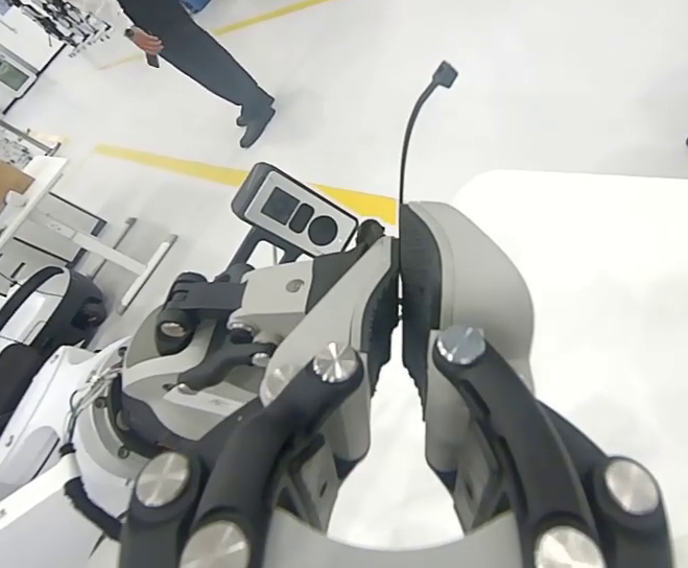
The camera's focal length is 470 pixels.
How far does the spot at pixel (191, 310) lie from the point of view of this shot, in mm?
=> ~166mm
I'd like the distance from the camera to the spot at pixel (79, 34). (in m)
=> ~5.723m
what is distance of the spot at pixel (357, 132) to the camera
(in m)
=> ~2.045m
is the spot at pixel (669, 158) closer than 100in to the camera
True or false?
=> True
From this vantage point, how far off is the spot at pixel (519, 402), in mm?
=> ~75mm
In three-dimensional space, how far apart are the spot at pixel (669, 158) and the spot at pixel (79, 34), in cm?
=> ~670.2cm
